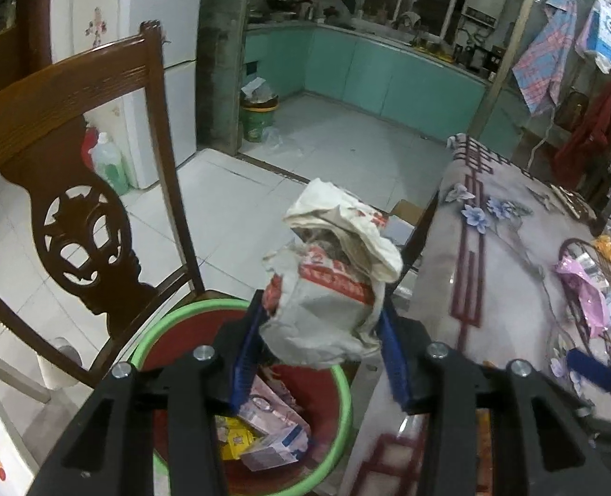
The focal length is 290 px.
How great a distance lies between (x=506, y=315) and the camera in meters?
0.291

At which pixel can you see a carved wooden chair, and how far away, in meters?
[77,192], 0.309 meters

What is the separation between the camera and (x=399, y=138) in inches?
88.79

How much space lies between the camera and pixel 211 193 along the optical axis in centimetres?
145.3

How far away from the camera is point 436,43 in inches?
80.71

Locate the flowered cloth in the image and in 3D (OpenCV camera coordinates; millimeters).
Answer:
(504, 267), at (286, 35, 346)

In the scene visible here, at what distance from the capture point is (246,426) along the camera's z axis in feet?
1.327

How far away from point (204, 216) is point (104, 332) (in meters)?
0.728

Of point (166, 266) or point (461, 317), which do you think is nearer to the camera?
point (461, 317)

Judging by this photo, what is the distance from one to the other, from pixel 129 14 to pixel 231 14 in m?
0.579

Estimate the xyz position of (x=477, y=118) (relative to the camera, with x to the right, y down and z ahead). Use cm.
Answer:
(72.6, -54.2, 97.6)

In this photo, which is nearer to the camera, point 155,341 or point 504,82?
point 155,341

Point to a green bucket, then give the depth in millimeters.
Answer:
[258, 117], 1704 millimeters

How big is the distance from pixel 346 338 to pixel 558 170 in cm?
134.4

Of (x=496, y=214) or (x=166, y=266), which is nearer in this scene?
(x=496, y=214)

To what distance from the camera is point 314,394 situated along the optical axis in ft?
1.273

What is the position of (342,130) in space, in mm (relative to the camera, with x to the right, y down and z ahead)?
(284, -929, 2148)

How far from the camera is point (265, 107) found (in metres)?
1.673

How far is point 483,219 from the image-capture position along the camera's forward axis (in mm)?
415

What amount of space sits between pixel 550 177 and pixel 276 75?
2.046 m
